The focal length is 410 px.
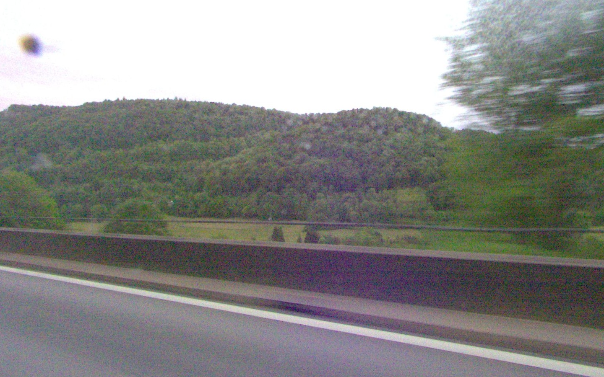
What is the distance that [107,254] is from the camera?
34.7ft

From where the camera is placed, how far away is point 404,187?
51.6 ft

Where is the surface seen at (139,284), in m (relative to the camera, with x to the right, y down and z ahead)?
(-3.21, 1.85, 8.48)

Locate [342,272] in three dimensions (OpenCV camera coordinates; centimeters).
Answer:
(63, 128, 642)

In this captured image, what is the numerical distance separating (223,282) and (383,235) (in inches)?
132

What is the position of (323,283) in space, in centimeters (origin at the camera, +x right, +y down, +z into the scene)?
(35, 149, 665)

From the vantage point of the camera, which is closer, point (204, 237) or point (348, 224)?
point (348, 224)

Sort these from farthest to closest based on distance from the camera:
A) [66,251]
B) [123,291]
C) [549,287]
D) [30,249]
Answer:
[30,249], [66,251], [123,291], [549,287]

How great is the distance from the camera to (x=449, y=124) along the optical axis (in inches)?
1039

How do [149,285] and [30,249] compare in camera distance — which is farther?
[30,249]

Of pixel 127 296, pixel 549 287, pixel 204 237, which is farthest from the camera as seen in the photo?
pixel 204 237

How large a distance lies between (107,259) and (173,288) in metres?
3.61

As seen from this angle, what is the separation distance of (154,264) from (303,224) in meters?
4.10

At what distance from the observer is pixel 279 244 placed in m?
7.56

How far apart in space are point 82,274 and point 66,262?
1534 mm

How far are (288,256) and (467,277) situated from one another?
10.0ft

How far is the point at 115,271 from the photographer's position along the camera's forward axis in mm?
9580

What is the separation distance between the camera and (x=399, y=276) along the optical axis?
5851mm

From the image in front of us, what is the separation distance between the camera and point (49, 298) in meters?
7.43

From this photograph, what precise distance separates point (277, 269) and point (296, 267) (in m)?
0.43

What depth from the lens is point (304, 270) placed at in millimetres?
6879

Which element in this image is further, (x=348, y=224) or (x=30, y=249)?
(x=30, y=249)

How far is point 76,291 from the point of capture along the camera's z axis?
803cm
